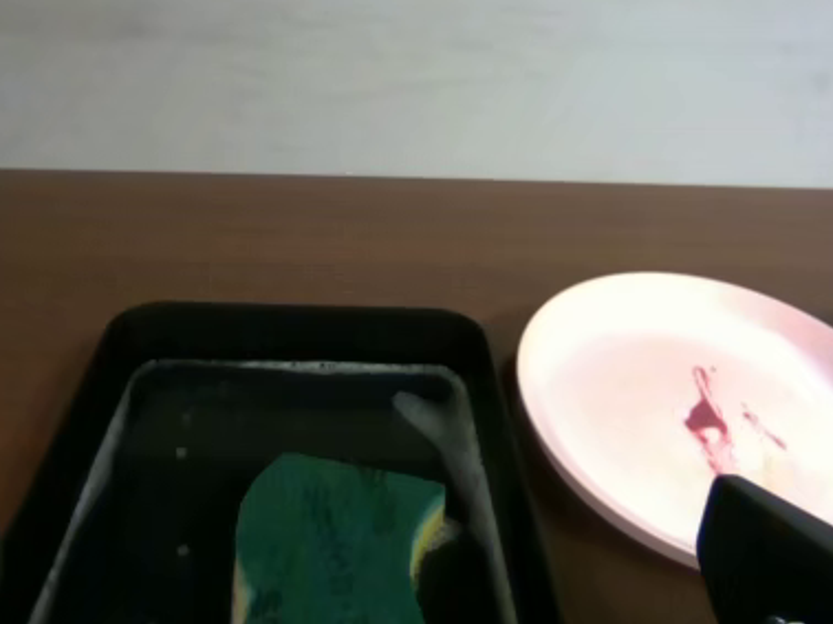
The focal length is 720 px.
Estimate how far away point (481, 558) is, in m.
0.28
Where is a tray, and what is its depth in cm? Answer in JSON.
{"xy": [287, 331], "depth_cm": 37.9}
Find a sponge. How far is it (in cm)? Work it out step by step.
Location: (342, 554)
Edges: (236, 557), (410, 564)
Apparent size = √((410 − 236)² + (564 − 557)²) = 174 px
True size ≈ 6.4 cm
Distance = focal length × true size / apparent size = 720 × 6.4 / 174 = 26.5 cm
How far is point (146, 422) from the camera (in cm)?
34.7
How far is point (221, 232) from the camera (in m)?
0.55
